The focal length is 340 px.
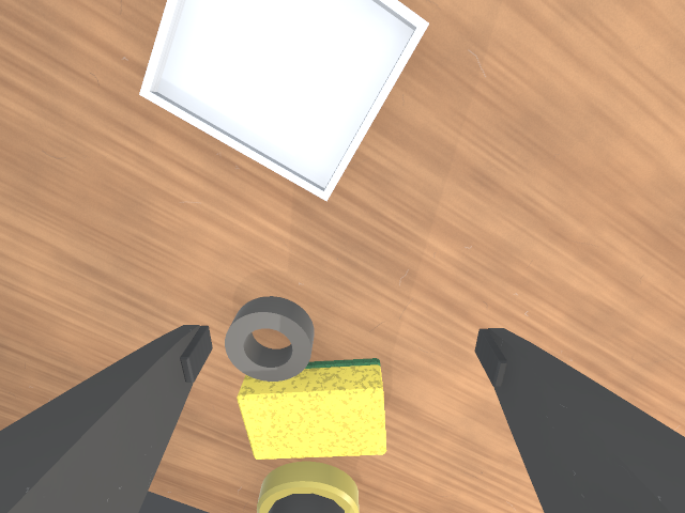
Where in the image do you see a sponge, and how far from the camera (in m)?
(317, 412), 0.226 m

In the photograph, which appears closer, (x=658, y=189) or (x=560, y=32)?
(x=560, y=32)

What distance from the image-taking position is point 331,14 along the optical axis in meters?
0.159

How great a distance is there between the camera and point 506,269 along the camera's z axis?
21.5 centimetres

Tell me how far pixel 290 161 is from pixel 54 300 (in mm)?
193

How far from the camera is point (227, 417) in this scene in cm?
27.5

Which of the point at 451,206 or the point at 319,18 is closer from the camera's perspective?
the point at 319,18

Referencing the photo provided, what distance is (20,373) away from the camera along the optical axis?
0.260m

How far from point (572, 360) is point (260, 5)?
0.292 meters

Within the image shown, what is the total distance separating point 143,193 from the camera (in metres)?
0.200

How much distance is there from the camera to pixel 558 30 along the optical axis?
16.2 centimetres

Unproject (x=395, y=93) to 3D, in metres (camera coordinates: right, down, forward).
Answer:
(0.027, -0.084, 0.175)

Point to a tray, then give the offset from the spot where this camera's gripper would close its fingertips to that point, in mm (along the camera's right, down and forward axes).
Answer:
[283,76], offset (-30, -116, 64)

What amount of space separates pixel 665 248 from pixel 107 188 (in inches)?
13.25

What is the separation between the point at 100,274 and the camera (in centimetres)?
22.3

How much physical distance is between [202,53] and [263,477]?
0.329 meters

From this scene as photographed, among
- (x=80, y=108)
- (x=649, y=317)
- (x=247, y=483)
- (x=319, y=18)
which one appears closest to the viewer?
(x=319, y=18)

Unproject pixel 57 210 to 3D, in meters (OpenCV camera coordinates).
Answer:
(-0.173, -0.028, 0.205)

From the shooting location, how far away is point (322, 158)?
7.34 inches
